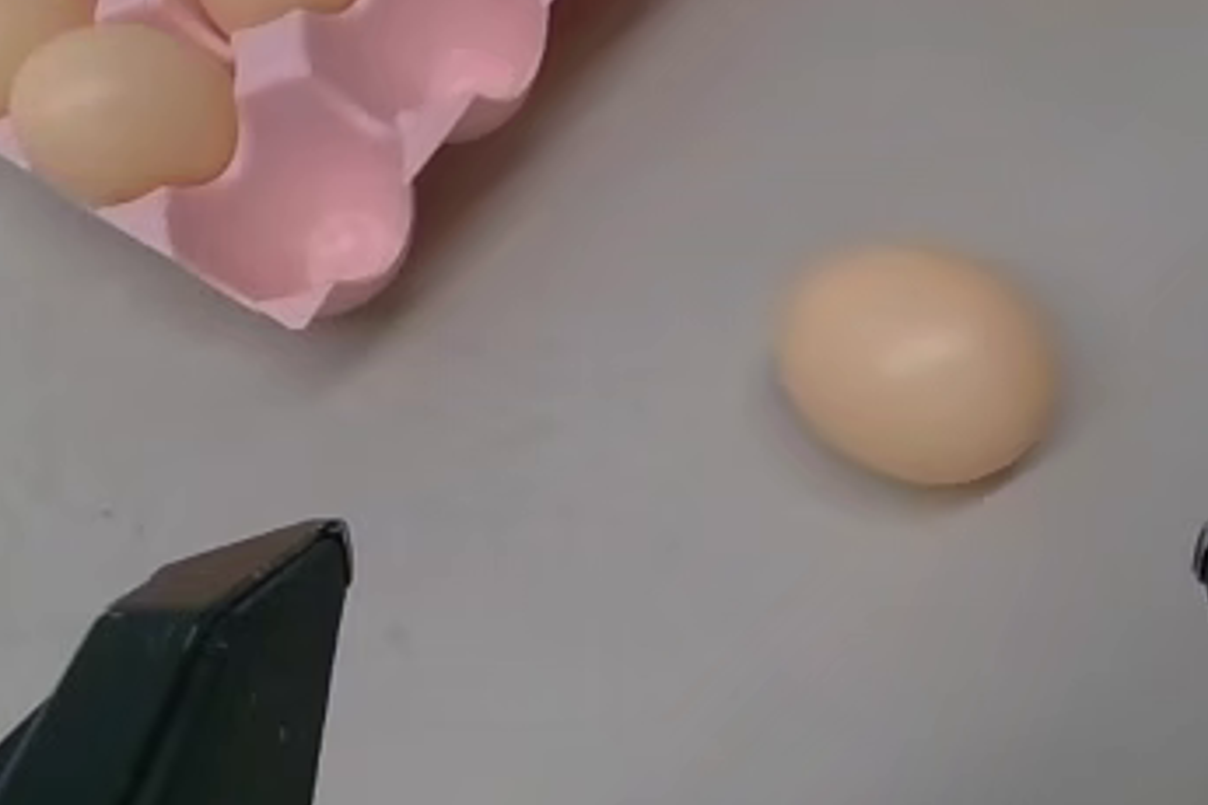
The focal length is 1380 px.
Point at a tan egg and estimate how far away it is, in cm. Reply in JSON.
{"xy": [915, 355], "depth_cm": 21.6}
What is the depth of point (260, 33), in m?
0.275
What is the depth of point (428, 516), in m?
0.259
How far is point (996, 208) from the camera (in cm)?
26.1
